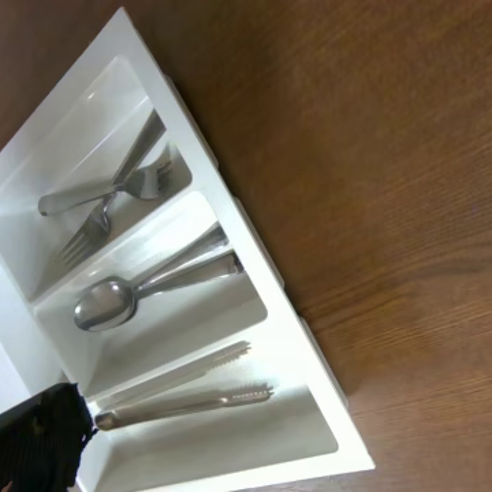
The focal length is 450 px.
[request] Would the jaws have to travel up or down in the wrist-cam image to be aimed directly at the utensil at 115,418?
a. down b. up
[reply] a
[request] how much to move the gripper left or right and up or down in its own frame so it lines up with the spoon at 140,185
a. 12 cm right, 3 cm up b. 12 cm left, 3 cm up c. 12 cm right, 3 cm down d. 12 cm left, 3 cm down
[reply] d
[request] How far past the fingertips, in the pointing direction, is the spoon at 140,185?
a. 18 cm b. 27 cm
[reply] b
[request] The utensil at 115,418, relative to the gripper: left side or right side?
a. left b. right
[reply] a
